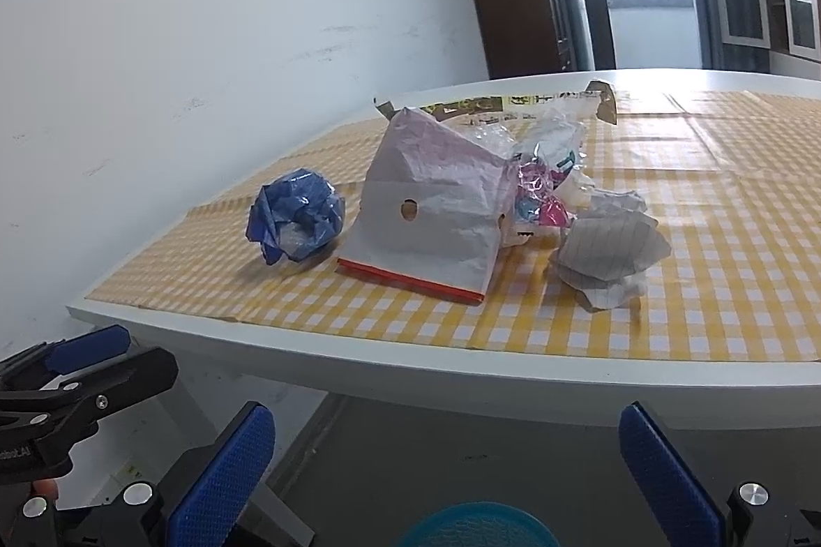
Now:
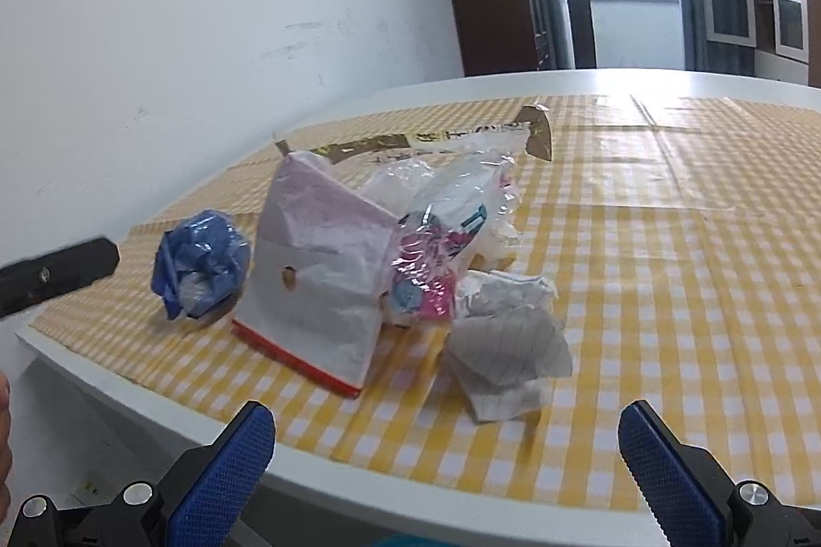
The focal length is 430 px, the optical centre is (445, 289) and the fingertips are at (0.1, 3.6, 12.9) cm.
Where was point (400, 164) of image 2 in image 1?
[486, 129]
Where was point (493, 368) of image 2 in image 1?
[599, 267]
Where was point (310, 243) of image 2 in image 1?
[429, 177]
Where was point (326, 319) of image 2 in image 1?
[446, 241]
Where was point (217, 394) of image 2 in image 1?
[334, 317]
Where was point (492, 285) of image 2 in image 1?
[599, 197]
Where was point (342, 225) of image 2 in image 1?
[457, 163]
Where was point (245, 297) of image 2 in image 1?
[352, 238]
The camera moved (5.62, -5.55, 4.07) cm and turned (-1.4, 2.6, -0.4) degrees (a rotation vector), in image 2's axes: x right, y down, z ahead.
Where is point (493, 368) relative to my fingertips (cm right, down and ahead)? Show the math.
In image 1: (599, 267)
Lens distortion: small
With the camera's turn undone = (599, 267) rotated by (1.4, -2.6, 0.4) degrees = (578, 258)
Shift in y = 258 - 368 = -110 px
Pixels from centre = 258 - 289 = -31 px
Depth = (focal length * move down - pixels from centre * move ahead) / shift = (430 * (-5.55) - (-31) * 4.07) / (-110) = (-2386.5 - (-126.17)) / (-110) = -2260.33 / (-110) = 20.5 cm
Right of the camera = (x - centre x) * depth / focal length = (493 - 445) * 20.5 / 430 = 2.3 cm
Down from the camera = (y - centre y) * depth / focal length = (368 - 289) * 20.5 / 430 = 3.8 cm
From the fingertips = (right, down, depth) - fingertips = (2.3, 3.8, 20.5) - (0.1, 3.6, 12.9) = (2.2, 0.2, 7.6) cm
Between the fingers? no
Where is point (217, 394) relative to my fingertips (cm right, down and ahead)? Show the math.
In image 1: (334, 317)
Lens distortion: too large to triangulate
Estimated depth: about 23.9 cm
Right of the camera: about -14.4 cm
Down from the camera: about 6.6 cm
From the fingertips = (right, down, depth) - fingertips = (-14.4, 6.6, 23.9) - (0.1, 3.6, 12.9) = (-14.5, 3.0, 11.0) cm
Between the fingers? no
